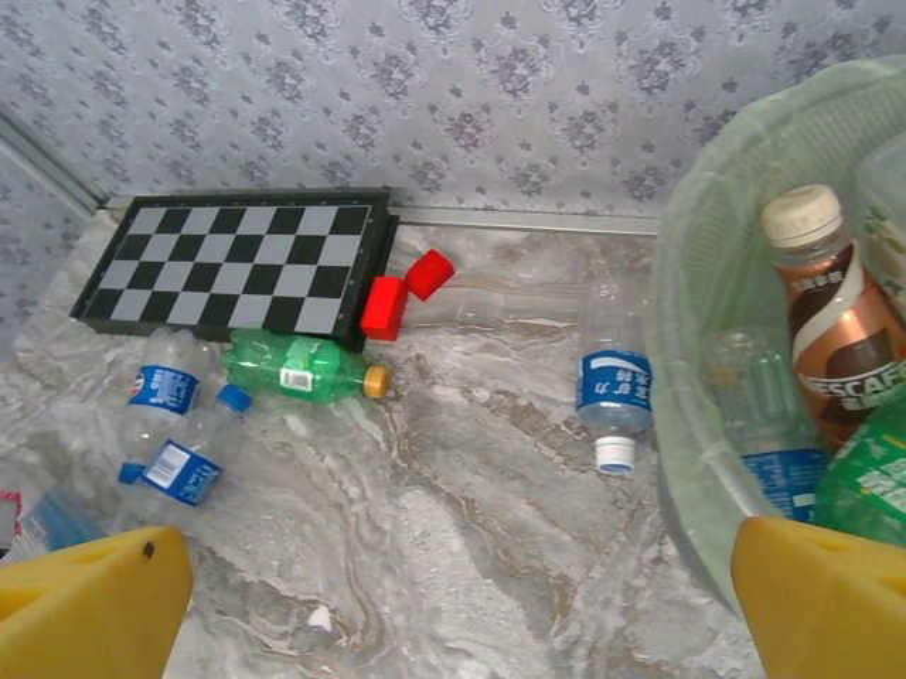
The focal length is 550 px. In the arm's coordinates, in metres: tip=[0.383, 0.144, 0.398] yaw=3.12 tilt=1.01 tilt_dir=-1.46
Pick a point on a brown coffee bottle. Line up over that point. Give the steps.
Brown coffee bottle: pixel (840, 333)
Where the gripper would land: (570, 646)
Offset right in the image ~ 0.159 m
Offset up in the image ~ 0.124 m
Image right, in the arm's axes = (cos(yaw), sin(yaw)) = (cos(3.12), sin(3.12)) = (-1.000, 0.022)
Image up, in the arm's axes = (-sin(yaw), cos(yaw)) = (-0.022, -1.000)
Move = offset right * image right + offset up * image up = 0.159 * (-1.000, 0.022) + 0.124 * (-0.022, -1.000) = (-0.162, -0.121) m
Goal = tip + move = (0.383, 0.144) + (-0.162, -0.121) = (0.221, 0.023) m
Distance to move = sqrt((-0.162)**2 + (-0.121)**2) = 0.202 m
Lined up already (within 0.02 m)? 0.202 >= 0.02, so no
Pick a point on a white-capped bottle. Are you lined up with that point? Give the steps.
White-capped bottle: pixel (613, 389)
Where the gripper would land: (570, 646)
Offset right in the image ~ 0.058 m
Offset up in the image ~ 0.171 m
Image right, in the arm's axes = (cos(yaw), sin(yaw)) = (cos(3.12), sin(3.12)) = (-1.000, 0.022)
Image up, in the arm's axes = (-sin(yaw), cos(yaw)) = (-0.022, -1.000)
Move = offset right * image right + offset up * image up = 0.058 * (-1.000, 0.022) + 0.171 * (-0.022, -1.000) = (-0.062, -0.170) m
Goal = tip + move = (0.383, 0.144) + (-0.062, -0.170) = (0.321, -0.026) m
Distance to move = sqrt((-0.062)**2 + (-0.170)**2) = 0.181 m
Lined up (within 0.02 m)? 0.181 >= 0.02, so no
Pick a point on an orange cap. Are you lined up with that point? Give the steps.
Orange cap: pixel (377, 382)
Where the gripper would land: (570, 646)
Offset right in the image ~ -0.148 m
Offset up in the image ~ 0.220 m
Image right, in the arm's axes = (cos(yaw), sin(yaw)) = (cos(3.12), sin(3.12)) = (-1.000, 0.022)
Image up, in the arm's axes = (-sin(yaw), cos(yaw)) = (-0.022, -1.000)
Move = offset right * image right + offset up * image up = -0.148 * (-1.000, 0.022) + 0.220 * (-0.022, -1.000) = (0.143, -0.223) m
Goal = tip + move = (0.383, 0.144) + (0.143, -0.223) = (0.526, -0.079) m
Distance to move = sqrt(0.143**2 + (-0.223)**2) = 0.265 m
Lined up (within 0.02 m)? 0.265 >= 0.02, so no
